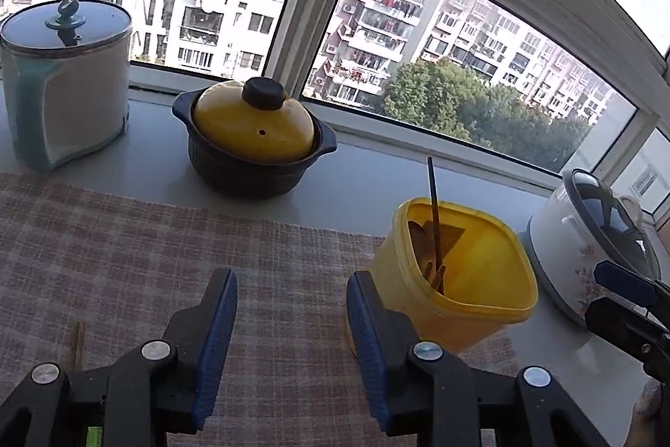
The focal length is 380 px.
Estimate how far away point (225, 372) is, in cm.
29.2
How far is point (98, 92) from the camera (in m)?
0.37
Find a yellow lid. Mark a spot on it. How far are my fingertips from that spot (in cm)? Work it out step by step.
Where the fingertips would meet: pixel (288, 282), depth ≈ 13.1 cm
Yellow lid: pixel (251, 120), depth ≈ 40.0 cm
Ahead = object depth − fingertip depth = 40.0 − 13.1 = 26.9 cm
Right of the fingertips ≈ -4.0 cm
Down from the fingertips ≈ -10.4 cm
Straight-line distance = √(ahead² + right² + down²) = √(26.9² + (-4.0)² + (-10.4)²) = 29.1 cm
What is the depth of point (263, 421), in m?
0.27
